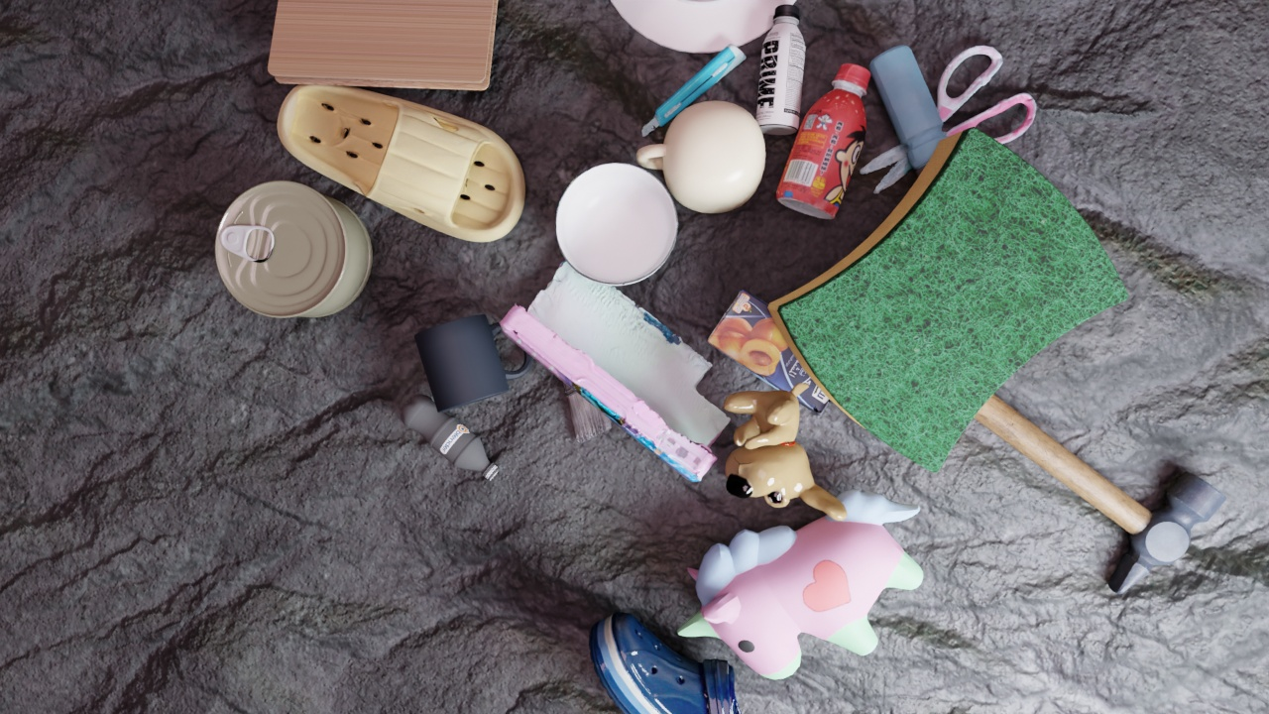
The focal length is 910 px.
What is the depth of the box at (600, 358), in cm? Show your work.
Opposite edges: (512, 306), (711, 466)
Actual size ≈ 23.8 cm
Size in the image = √((711 − 512)² + (466 − 306)²) = 255 px
Depth = focal length × actual size ÷ size in the image = 910 × 23.8 ÷ 255 = 84.9 cm
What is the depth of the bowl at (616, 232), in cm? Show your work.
Opposite edges: (616, 163), (616, 286)
Actual size ≈ 11.6 cm
Size in the image = 286 − 163 = 123 px
Depth = focal length × actual size ÷ size in the image = 910 × 11.6 ÷ 123 = 85.8 cm
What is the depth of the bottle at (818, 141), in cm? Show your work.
Opposite edges: (856, 64), (803, 214)
Actual size ≈ 14.8 cm
Size in the image = √((856 − 803)² + (214 − 64)²) = 159 px
Depth = focal length × actual size ÷ size in the image = 910 × 14.8 ÷ 159 = 84.7 cm
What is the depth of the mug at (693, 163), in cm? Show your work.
Opposite edges: (752, 114), (671, 195)
Actual size ≈ 10.5 cm
Size in the image = √((752 − 671)² + (195 − 114)²) = 115 px
Depth = focal length × actual size ÷ size in the image = 910 × 10.5 ÷ 115 = 83.1 cm
